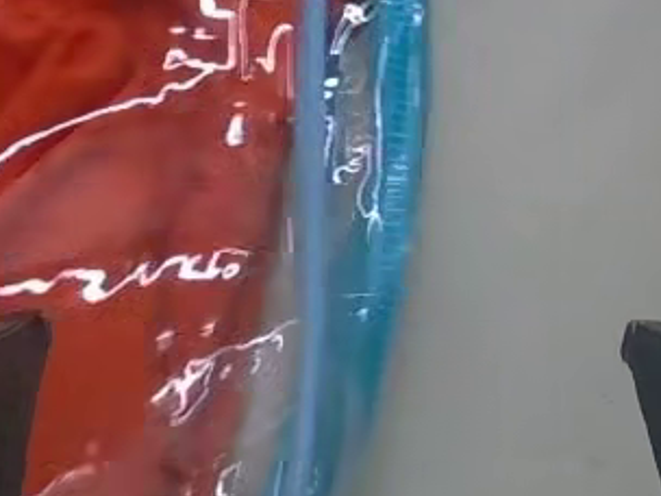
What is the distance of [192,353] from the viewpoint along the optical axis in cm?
12.9

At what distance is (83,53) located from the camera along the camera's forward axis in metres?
0.142

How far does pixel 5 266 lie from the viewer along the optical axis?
12.6 centimetres

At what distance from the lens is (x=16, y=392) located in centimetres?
8.6

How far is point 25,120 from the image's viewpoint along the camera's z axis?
13.6 cm

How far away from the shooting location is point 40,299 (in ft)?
0.408

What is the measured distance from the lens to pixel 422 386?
0.136m

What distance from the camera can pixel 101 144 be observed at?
0.136m

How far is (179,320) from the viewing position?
0.130 meters
